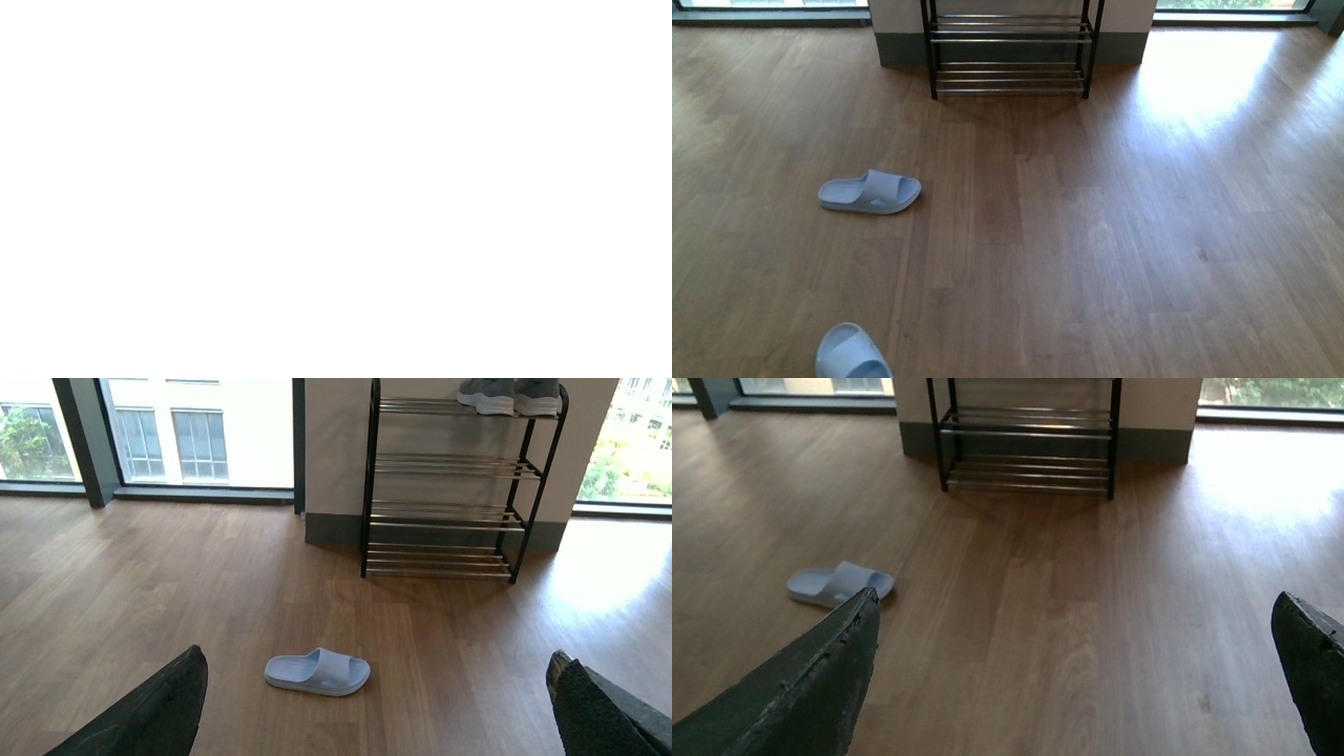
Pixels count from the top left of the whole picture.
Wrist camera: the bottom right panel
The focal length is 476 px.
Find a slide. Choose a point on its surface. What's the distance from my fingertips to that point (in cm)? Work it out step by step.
Where the fingertips would meet: at (1074, 603), depth ≈ 10.0 cm
Slide: at (838, 583), depth ≈ 94.3 cm
Forward = object depth − fingertip depth = 94.3 − 10.0 = 84.3 cm
Right of the fingertips ≈ -40.7 cm
Down from the fingertips ≈ 14.8 cm
Total distance = √(forward² + right² + down²) = √(84.3² + (-40.7)² + 14.8²) = 94.8 cm
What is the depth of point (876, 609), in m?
0.097
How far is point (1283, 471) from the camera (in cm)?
137.5
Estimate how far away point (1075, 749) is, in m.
0.679
